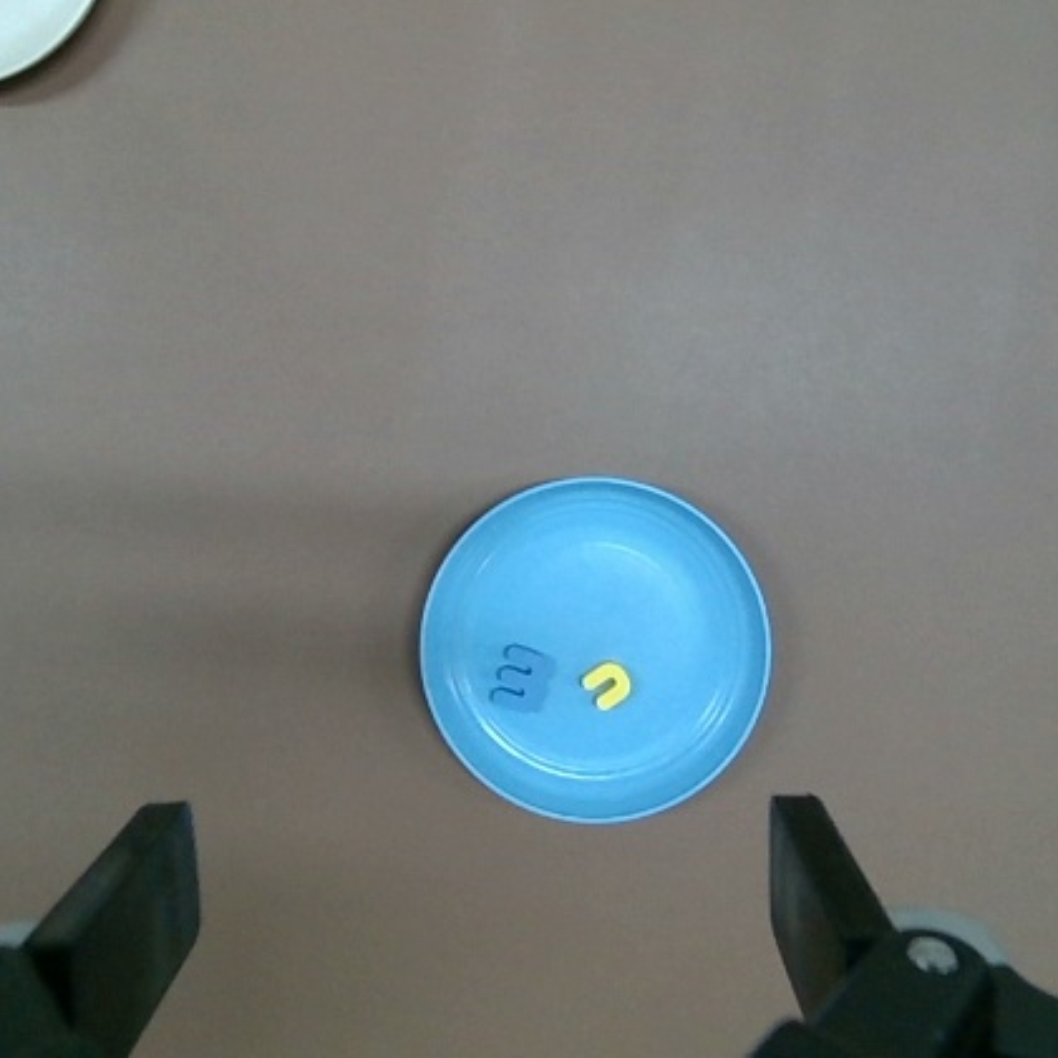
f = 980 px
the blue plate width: 20 cm
